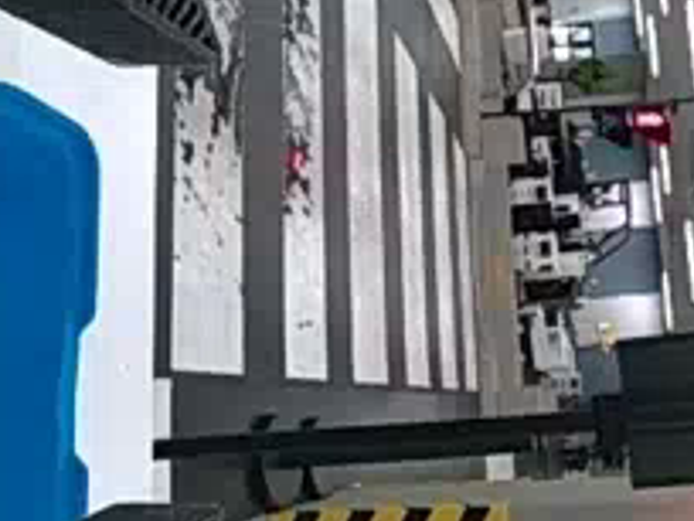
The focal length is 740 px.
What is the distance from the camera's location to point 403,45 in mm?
4880

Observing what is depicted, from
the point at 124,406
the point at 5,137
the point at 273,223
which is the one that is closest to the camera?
the point at 5,137

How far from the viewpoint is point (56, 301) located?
1.556 ft

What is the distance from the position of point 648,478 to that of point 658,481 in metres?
0.02

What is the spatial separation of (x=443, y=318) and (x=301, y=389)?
8.777ft

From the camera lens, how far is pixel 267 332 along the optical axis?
2.63 m

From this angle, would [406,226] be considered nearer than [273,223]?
No

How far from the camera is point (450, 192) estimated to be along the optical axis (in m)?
5.94

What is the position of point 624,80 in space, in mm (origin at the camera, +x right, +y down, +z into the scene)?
(2630, -1733, 6726)

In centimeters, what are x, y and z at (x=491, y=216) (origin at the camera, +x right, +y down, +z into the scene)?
(135.2, -41.4, 679.5)

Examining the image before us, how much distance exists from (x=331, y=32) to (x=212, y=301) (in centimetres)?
177.9

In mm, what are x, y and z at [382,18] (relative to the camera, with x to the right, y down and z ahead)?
(225, -1431, 4448)

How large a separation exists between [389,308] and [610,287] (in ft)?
12.31

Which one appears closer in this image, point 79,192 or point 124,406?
point 79,192

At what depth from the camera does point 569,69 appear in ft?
22.74

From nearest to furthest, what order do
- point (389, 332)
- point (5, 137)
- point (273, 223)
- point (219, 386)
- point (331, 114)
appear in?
point (5, 137)
point (219, 386)
point (273, 223)
point (331, 114)
point (389, 332)

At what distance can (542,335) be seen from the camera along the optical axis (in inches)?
287.09

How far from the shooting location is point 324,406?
305.1 cm

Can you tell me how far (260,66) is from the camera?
9.122 feet

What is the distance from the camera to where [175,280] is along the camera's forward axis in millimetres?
2135

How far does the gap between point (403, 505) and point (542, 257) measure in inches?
202.33

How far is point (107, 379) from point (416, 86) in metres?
4.74

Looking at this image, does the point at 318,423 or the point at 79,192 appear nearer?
the point at 79,192
